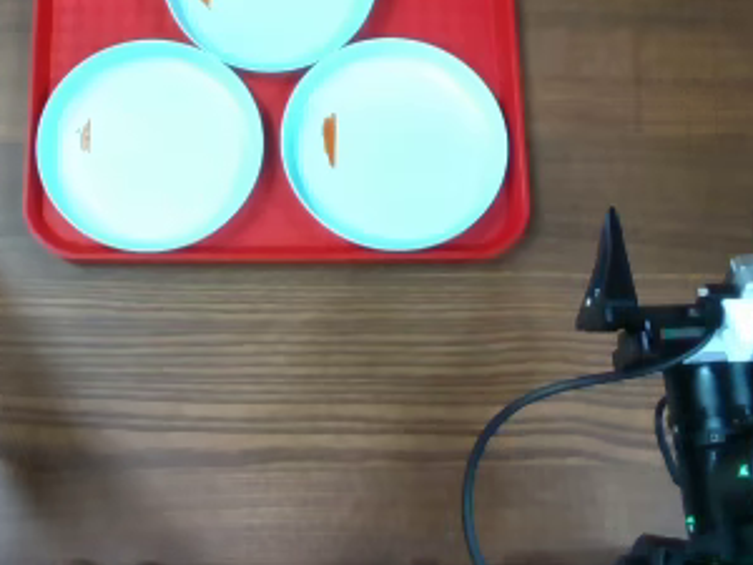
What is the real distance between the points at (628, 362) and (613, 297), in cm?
5.3
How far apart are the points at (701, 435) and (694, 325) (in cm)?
6.5
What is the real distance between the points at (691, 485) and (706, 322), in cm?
9.6
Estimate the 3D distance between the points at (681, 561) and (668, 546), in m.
0.013
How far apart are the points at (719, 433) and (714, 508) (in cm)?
4.3
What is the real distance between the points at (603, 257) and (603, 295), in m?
0.056
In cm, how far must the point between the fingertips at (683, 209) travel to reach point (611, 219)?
5.3
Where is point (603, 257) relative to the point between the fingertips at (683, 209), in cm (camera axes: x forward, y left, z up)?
-0.2, 5.3, -3.1
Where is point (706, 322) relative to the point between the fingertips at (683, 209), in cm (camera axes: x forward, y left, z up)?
-6.2, 1.0, -6.7
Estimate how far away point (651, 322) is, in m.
0.686
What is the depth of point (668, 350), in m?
0.689
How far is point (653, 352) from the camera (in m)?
0.694
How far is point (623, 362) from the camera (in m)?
0.720
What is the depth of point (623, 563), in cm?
71.8
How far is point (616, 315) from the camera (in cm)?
68.9
